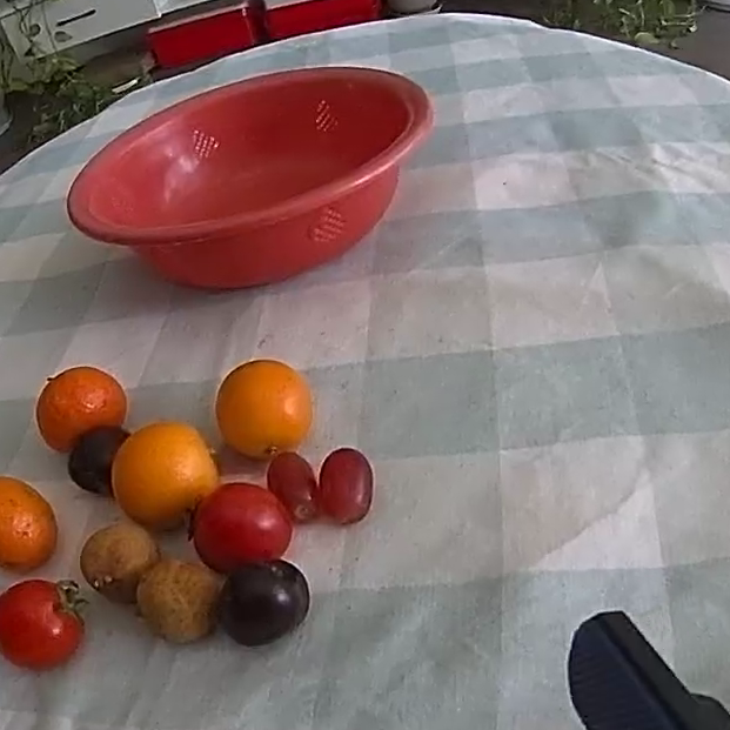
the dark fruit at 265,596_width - 0.029 metres
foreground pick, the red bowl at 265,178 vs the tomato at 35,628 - the tomato
